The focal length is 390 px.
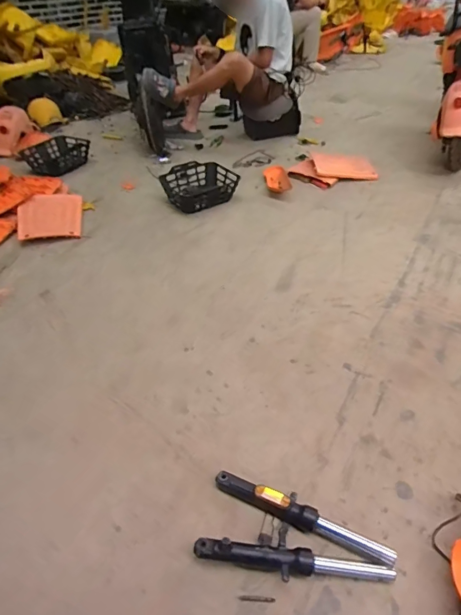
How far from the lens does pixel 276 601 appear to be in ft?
2.194

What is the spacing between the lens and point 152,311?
1196mm

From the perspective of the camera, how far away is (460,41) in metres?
1.759

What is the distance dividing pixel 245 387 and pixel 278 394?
8.5 centimetres

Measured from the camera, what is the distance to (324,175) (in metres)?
1.867

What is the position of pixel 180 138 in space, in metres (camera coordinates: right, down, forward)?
(-0.295, -0.988, 2.268)

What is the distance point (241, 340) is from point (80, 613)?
0.689 meters

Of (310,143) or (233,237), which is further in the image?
(310,143)

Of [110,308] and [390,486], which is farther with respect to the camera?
[110,308]

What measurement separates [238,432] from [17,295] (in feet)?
2.749

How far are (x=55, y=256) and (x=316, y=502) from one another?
3.839ft

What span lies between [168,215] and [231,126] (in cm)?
105.9

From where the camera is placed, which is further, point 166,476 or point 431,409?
point 431,409

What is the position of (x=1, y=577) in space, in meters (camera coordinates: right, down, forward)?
(-0.416, 0.490, 0.702)

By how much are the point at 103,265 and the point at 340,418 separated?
0.952m

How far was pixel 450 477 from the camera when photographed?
0.829 metres

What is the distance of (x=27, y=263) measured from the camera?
4.430ft

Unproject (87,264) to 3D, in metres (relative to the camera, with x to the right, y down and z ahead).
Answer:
(-0.511, -0.155, 1.384)

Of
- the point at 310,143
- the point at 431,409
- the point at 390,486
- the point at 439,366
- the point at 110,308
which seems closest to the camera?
the point at 390,486

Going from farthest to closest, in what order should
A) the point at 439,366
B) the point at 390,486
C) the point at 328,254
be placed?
the point at 328,254, the point at 439,366, the point at 390,486

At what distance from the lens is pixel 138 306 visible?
48.10 inches

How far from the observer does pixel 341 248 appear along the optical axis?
4.874 ft

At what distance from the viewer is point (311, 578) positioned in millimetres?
690
